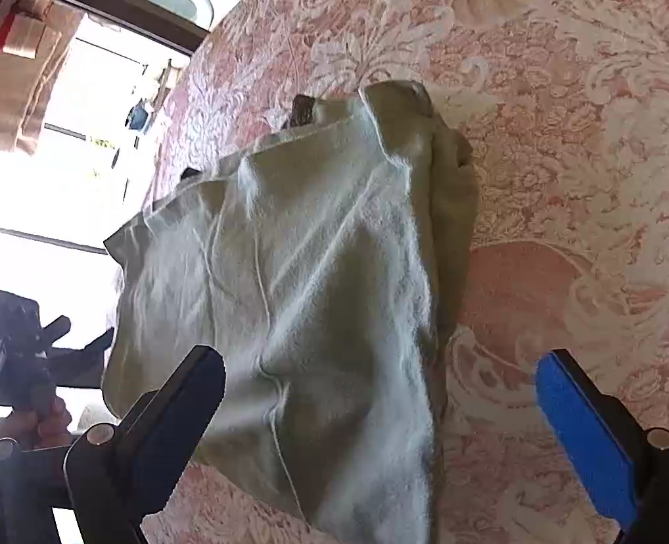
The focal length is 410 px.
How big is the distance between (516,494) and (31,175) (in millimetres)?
2783

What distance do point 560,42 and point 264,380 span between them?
0.718 feet

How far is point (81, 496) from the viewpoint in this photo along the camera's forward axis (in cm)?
5.4

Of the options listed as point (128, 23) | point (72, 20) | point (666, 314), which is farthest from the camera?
point (72, 20)

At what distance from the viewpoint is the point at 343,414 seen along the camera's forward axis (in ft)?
0.570

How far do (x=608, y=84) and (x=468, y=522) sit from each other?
192 mm

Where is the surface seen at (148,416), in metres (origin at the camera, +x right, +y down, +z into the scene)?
(-0.042, 0.033, 0.080)

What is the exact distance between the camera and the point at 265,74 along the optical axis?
0.292 meters

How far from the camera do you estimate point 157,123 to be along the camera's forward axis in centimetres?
46.7

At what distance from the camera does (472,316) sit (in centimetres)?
15.7

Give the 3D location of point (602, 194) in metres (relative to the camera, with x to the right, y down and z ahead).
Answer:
(0.098, -0.027, 0.123)

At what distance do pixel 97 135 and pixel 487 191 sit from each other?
2.844 metres

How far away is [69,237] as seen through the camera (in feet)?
7.194

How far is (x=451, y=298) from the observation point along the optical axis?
0.156 metres

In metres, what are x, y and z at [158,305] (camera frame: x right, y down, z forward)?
(-0.154, 0.031, 0.332)

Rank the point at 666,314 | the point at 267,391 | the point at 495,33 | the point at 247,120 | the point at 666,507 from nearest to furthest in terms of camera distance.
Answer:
the point at 666,507 < the point at 666,314 < the point at 495,33 < the point at 267,391 < the point at 247,120

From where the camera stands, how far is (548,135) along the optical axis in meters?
0.140

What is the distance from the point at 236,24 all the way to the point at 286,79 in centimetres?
15.8

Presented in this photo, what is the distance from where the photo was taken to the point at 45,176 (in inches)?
80.33

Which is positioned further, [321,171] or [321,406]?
[321,171]

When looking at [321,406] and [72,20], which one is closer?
[321,406]

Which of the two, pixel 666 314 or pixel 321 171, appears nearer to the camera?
pixel 666 314

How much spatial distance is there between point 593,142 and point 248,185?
194mm
